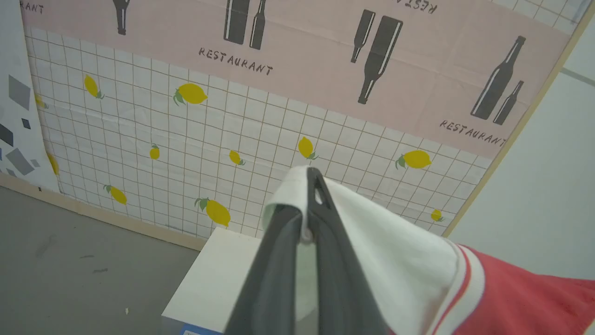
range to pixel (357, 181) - 0.62 m
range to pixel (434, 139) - 0.55 m
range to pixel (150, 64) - 0.53 m
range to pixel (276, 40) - 0.49 m
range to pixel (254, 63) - 0.51 m
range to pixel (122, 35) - 0.51 m
